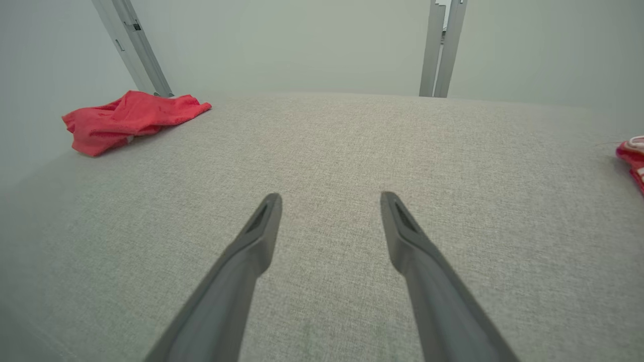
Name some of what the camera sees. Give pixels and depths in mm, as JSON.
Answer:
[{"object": "garment", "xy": [129, 117], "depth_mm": 358}]

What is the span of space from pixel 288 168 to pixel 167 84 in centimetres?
101.8

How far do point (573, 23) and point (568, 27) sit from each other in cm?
1.2

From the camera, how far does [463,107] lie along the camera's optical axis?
36.2 cm

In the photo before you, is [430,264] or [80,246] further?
[80,246]

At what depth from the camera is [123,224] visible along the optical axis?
9.88 inches

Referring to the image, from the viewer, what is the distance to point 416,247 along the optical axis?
3.11 inches

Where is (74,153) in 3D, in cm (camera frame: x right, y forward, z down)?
(-40.9, 39.5, -4.5)

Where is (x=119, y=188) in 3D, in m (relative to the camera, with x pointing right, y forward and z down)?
(-0.244, 0.294, 0.010)

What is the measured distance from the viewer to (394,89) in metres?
0.713

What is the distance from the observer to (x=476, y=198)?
215mm

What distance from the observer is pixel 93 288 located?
20.8 cm

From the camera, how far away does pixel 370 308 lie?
163 millimetres

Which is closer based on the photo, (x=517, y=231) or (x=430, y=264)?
(x=430, y=264)

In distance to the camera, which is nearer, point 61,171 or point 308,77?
point 61,171

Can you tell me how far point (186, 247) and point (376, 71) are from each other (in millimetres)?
664

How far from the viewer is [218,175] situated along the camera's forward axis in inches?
11.14

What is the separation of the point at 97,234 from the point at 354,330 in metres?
0.271
